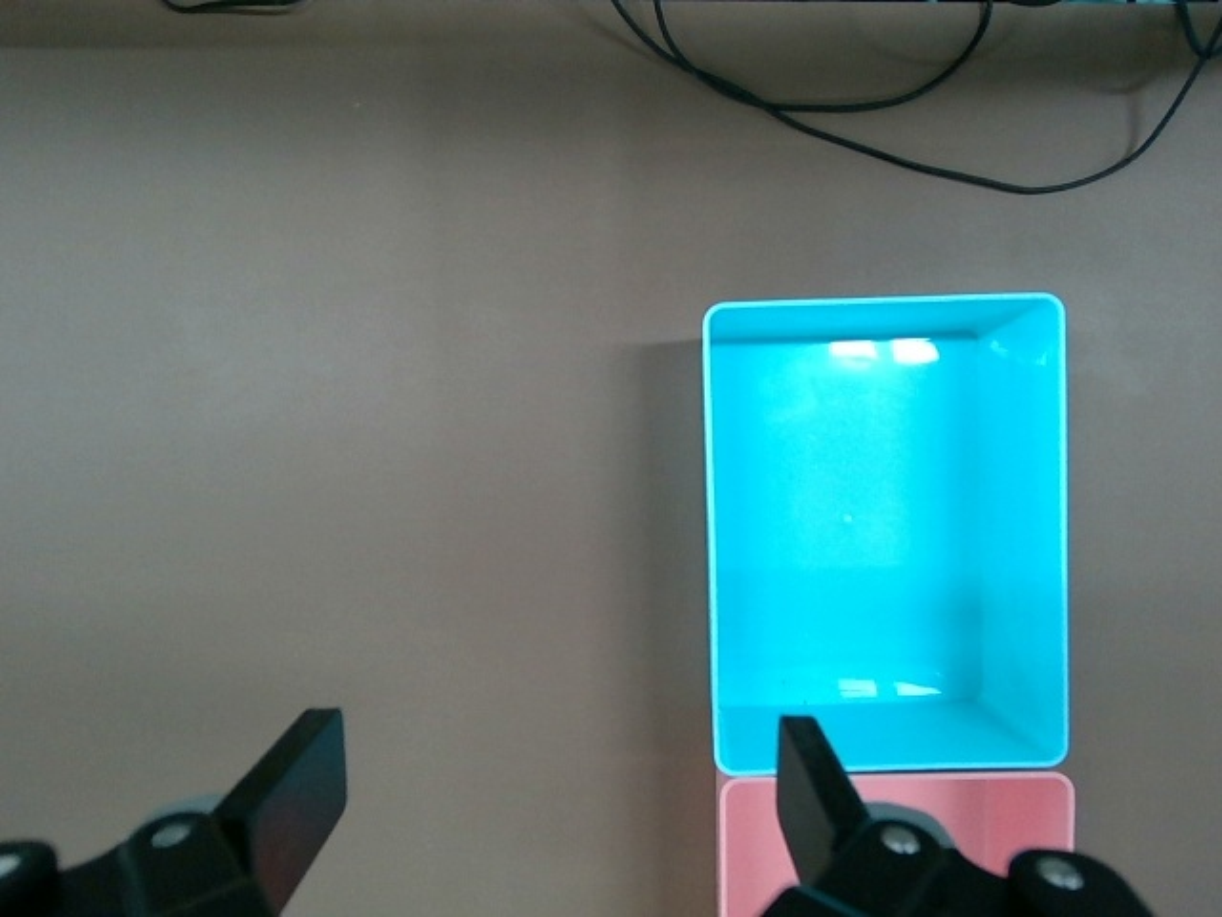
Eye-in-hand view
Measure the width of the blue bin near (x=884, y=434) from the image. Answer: 0.248 metres
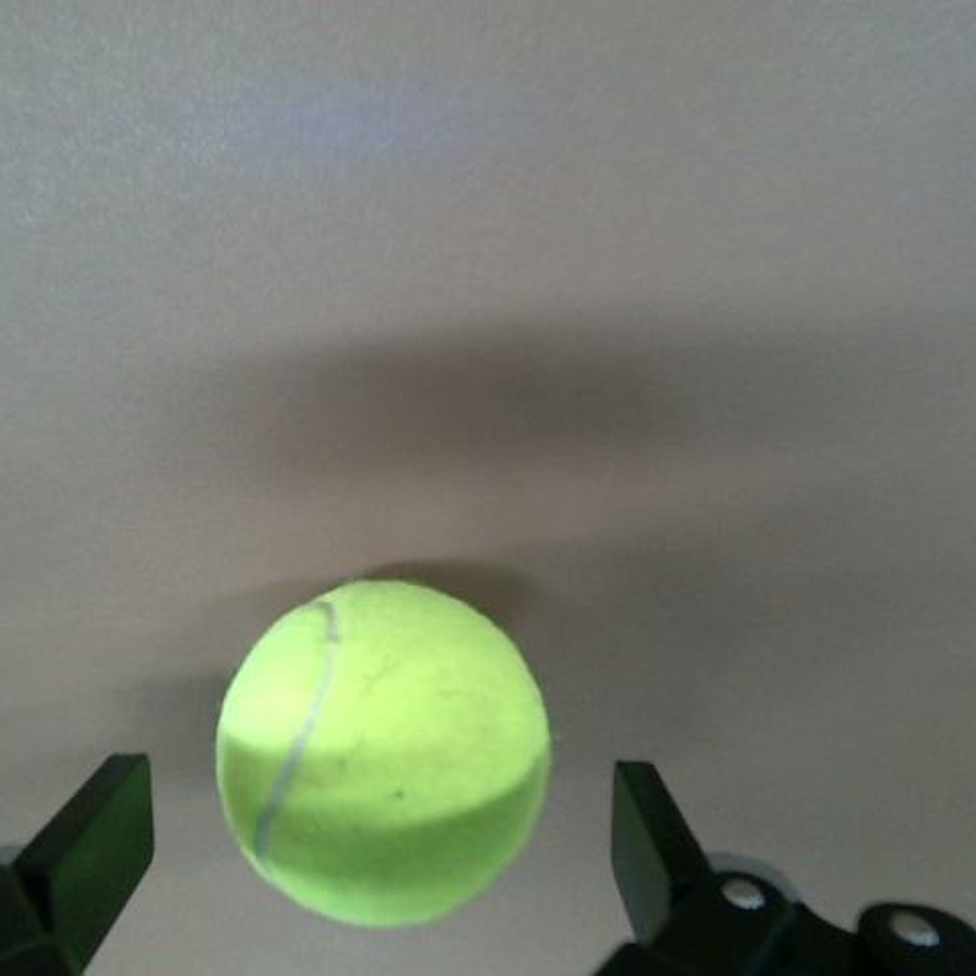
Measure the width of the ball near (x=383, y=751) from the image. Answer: 0.065 metres
